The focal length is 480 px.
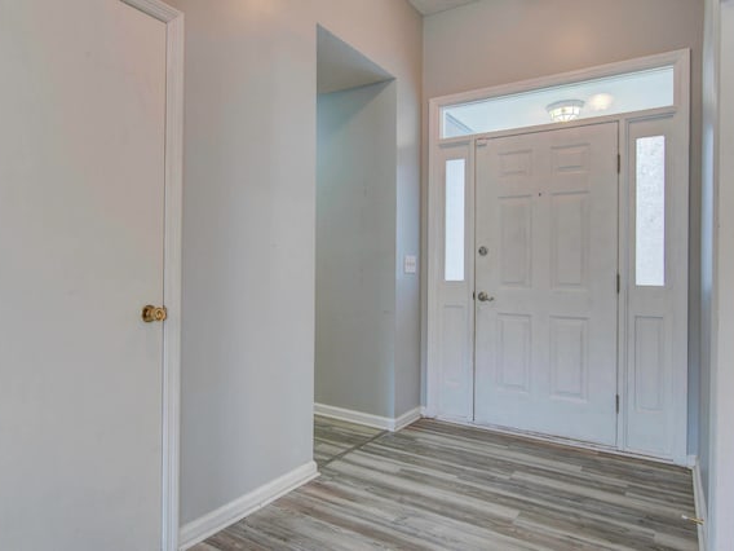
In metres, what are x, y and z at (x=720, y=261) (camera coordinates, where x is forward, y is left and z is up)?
(1.57, -1.12, 0.04)

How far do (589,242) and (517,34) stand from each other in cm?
155

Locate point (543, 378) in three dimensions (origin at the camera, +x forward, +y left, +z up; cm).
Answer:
(335, -121, -71)

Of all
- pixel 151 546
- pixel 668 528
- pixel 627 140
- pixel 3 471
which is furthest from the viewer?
pixel 627 140

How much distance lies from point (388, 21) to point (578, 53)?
4.22 feet

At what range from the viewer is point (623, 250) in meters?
3.10

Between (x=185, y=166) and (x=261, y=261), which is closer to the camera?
(x=185, y=166)

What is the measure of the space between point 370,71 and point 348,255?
4.29 feet

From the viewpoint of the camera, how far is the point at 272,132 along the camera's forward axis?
7.82ft

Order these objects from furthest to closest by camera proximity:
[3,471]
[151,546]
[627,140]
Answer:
[627,140] → [151,546] → [3,471]

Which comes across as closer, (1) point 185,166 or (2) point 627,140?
(1) point 185,166

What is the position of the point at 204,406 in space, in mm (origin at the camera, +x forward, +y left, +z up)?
(2033, 689, -557)

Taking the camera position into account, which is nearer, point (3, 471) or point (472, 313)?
point (3, 471)

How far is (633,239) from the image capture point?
307cm

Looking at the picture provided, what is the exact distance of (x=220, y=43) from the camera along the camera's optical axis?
207 centimetres

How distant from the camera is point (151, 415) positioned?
1.81 metres

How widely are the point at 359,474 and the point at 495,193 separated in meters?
2.11

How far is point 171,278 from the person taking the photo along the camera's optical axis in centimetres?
186

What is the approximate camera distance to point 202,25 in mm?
1976

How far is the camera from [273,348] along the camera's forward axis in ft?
7.91

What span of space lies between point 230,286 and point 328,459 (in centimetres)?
137

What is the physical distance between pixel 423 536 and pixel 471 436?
1.38 m

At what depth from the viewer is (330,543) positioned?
2.00 metres
